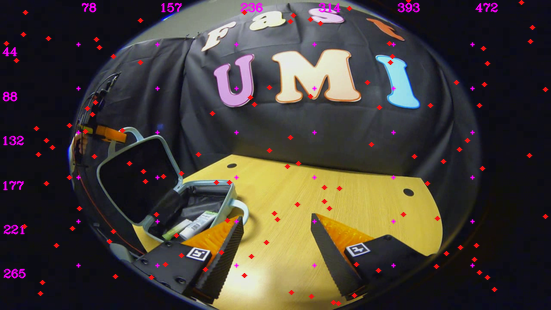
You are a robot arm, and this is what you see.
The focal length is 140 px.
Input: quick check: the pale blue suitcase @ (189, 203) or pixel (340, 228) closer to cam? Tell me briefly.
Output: Pixel (340, 228), by the look of it.
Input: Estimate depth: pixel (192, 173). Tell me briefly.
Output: It's about 968 millimeters away.
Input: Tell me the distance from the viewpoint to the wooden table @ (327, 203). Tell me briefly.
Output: About 419 millimeters.
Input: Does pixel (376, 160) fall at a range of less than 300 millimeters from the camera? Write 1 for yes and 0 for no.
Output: 0
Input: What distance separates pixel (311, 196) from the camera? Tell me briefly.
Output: Around 458 millimeters.
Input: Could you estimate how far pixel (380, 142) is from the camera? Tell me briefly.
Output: It's 488 millimeters away.
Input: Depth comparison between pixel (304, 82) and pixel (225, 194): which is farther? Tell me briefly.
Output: Probably pixel (304, 82).
